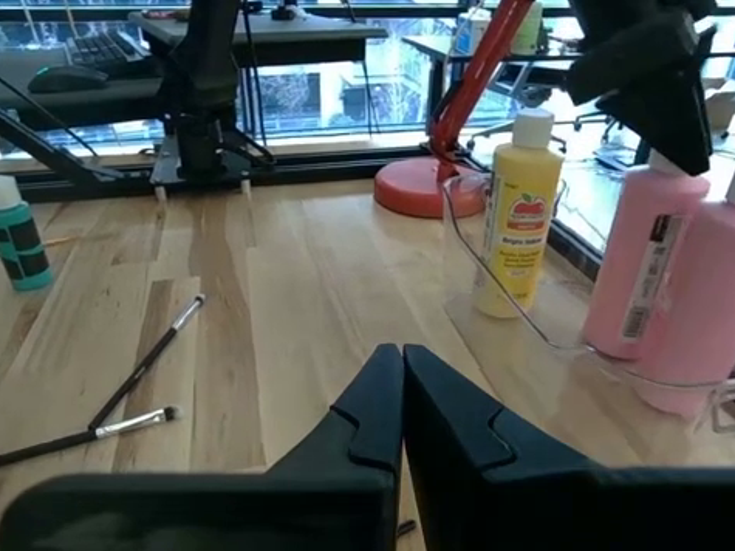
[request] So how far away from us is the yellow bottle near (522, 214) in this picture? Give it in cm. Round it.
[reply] Approximately 37 centimetres
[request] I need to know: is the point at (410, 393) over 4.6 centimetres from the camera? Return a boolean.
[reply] True
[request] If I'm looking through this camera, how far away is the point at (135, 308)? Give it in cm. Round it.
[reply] Approximately 43 centimetres
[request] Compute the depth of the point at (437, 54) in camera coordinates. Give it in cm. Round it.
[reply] Approximately 238 centimetres
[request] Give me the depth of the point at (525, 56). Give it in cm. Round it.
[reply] Approximately 234 centimetres
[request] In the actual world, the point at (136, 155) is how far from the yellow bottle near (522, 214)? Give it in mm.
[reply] Approximately 605 millimetres
